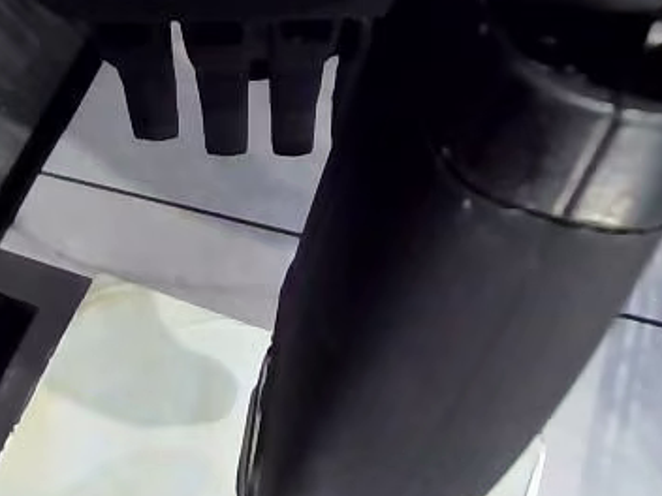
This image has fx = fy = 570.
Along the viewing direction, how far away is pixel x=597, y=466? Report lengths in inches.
22 inches.
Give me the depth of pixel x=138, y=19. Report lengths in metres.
0.07 metres.
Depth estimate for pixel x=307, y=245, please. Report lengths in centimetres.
6 centimetres.
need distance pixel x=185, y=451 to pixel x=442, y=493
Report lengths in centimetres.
11 centimetres.
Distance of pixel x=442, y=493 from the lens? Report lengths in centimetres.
7 centimetres.
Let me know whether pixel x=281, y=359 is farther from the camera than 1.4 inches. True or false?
True.
